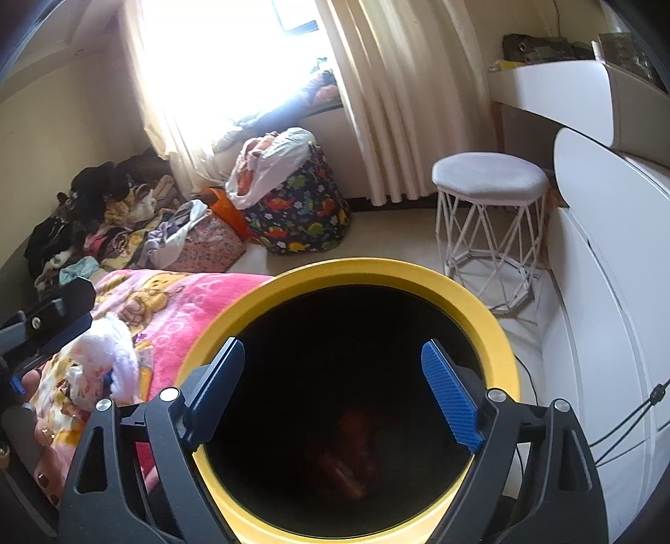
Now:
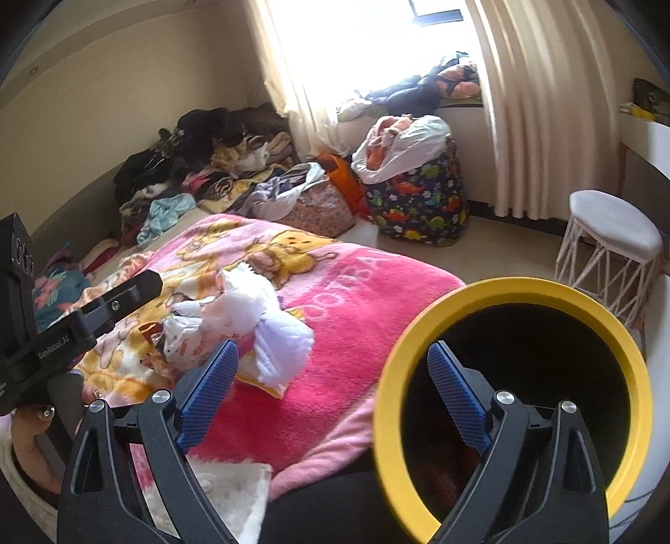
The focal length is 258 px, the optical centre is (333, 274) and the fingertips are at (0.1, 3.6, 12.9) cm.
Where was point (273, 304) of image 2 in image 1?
[126, 340]
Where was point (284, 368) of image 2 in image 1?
[128, 389]
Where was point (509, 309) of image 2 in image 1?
[323, 294]
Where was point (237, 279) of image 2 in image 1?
[95, 325]
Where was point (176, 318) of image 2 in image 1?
[73, 368]
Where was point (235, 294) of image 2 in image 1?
[87, 336]
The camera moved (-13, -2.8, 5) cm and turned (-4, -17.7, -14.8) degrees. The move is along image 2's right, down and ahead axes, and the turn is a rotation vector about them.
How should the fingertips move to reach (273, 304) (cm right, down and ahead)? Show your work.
Same point in image 1: (126, 340)
Lens distortion: too large to triangulate
Estimated depth ≈ 26.6 cm
Right of the camera ≈ -6.3 cm
Down from the camera ≈ 3.2 cm
From the fingertips = (right, down, depth) - fingertips = (-6.3, 3.2, 26.6) - (0.1, 3.6, 12.9) = (-6.4, -0.4, 13.7) cm
Between the fingers? no
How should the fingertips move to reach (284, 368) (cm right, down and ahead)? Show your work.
Same point in image 1: (128, 389)
Lens distortion: too large to triangulate
Estimated depth ≈ 19.5 cm
Right of the camera ≈ -3.9 cm
Down from the camera ≈ 7.5 cm
From the fingertips = (right, down, depth) - fingertips = (-3.9, 7.5, 19.5) - (0.1, 3.6, 12.9) = (-4.0, 3.9, 6.6) cm
Between the fingers? no
